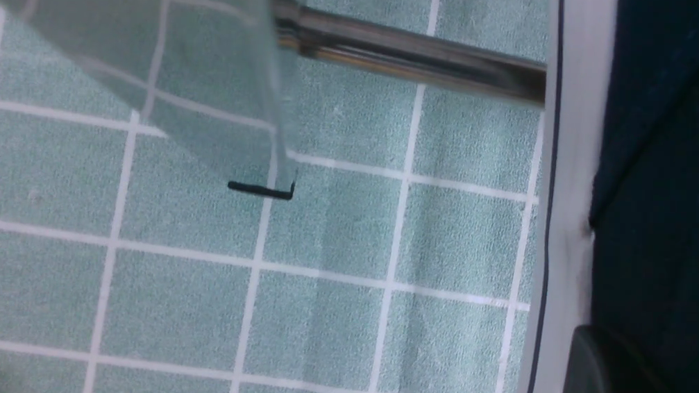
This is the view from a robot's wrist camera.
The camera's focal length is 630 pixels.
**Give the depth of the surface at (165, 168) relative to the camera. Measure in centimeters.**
21.8 cm

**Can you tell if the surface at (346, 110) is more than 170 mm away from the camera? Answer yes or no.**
Yes

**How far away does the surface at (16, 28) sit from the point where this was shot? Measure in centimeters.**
21.6 cm

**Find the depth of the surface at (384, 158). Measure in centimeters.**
22.3 cm

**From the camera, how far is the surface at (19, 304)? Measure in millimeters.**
212 mm

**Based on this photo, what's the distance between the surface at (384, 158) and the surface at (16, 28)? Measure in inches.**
5.1 in

